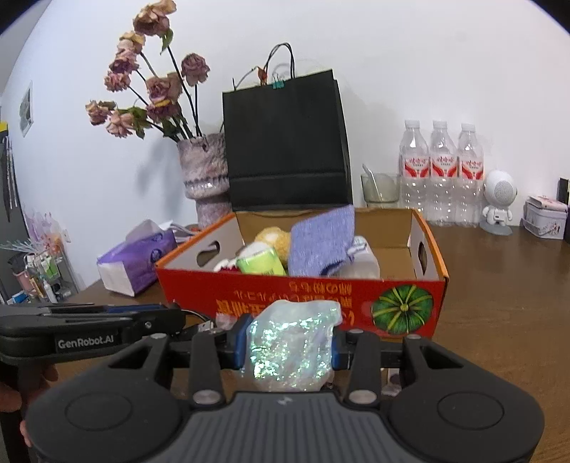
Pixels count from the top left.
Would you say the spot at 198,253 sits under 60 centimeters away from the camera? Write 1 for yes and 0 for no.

1

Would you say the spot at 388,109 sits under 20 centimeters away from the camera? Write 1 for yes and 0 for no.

0

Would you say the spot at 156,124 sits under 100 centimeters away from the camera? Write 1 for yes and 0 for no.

1

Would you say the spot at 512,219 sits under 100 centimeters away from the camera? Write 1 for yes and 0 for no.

1

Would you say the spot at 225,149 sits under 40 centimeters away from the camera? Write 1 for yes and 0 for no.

0

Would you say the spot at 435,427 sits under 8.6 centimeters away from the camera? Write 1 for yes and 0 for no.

1

